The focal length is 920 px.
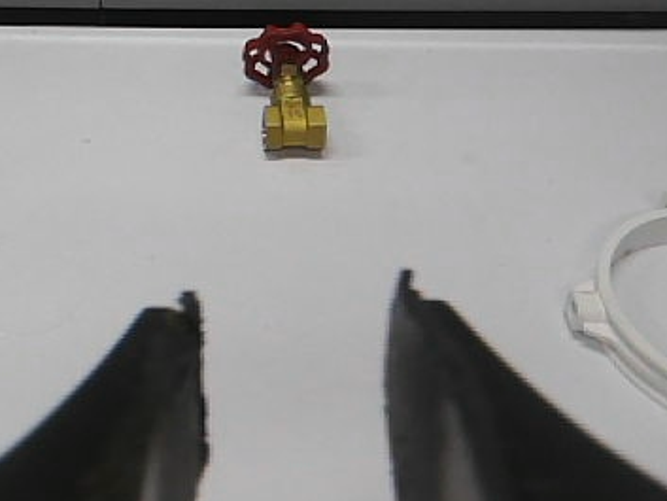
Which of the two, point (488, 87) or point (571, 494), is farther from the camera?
point (488, 87)

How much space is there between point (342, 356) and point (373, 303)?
3.5 cm

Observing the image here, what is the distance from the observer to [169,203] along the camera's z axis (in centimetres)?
48.1

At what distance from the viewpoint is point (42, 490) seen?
76 mm

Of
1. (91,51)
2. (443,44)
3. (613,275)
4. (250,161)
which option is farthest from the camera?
(443,44)

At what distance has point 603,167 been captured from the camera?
1.759ft

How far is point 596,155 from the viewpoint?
542 millimetres

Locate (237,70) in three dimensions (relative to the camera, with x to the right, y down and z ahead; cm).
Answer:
(-6.0, -11.2, 57.1)

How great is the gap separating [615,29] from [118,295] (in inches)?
16.04

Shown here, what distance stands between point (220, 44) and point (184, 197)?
0.487 ft

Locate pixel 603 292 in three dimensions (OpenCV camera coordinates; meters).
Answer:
(0.125, 0.019, 0.444)

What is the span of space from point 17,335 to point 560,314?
25.1cm

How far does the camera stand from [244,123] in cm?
53.4

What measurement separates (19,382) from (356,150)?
22.7 cm

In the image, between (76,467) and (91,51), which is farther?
(91,51)

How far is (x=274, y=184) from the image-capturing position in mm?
500

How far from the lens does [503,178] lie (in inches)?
20.54

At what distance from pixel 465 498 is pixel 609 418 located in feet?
1.135

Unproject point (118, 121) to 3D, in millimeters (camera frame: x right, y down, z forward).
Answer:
(-124, -74, 525)

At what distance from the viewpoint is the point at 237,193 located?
492 mm

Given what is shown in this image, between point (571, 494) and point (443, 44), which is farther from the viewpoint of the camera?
point (443, 44)

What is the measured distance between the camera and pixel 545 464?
8.2 centimetres

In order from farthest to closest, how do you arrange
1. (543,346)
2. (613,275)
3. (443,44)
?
(443,44)
(613,275)
(543,346)
